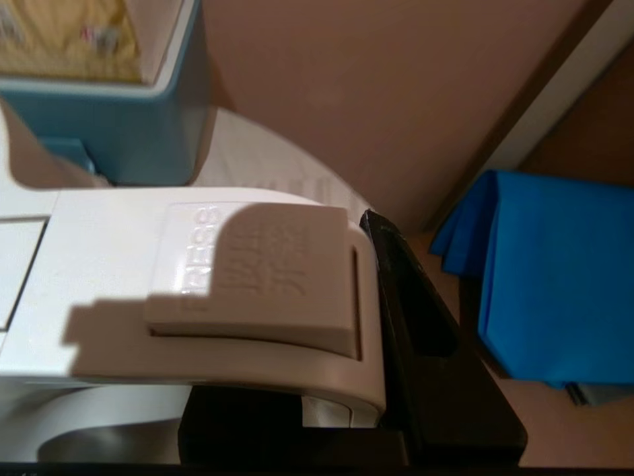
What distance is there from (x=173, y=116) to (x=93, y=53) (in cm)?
5.2

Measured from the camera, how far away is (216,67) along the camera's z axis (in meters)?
0.397

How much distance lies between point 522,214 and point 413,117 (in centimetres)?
16.6

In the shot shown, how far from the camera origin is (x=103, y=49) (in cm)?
22.2

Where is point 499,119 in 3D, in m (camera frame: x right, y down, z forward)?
(0.220, -0.143, 0.527)

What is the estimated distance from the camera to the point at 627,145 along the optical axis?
0.525m

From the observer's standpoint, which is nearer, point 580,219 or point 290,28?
point 290,28

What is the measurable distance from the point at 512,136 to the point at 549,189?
0.254 ft

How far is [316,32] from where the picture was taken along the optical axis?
1.259 ft

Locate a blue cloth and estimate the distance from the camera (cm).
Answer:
(580, 278), 51.5 cm

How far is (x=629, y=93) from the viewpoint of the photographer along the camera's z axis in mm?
459

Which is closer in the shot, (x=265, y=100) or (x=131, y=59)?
(x=131, y=59)

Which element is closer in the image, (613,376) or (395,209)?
(613,376)

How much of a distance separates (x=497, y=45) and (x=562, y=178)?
21.4cm

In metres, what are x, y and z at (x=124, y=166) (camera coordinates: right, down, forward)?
(-0.135, -0.050, 0.291)

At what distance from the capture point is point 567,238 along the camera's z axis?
514 millimetres

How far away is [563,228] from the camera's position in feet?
1.688

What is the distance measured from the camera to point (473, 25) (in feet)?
1.324
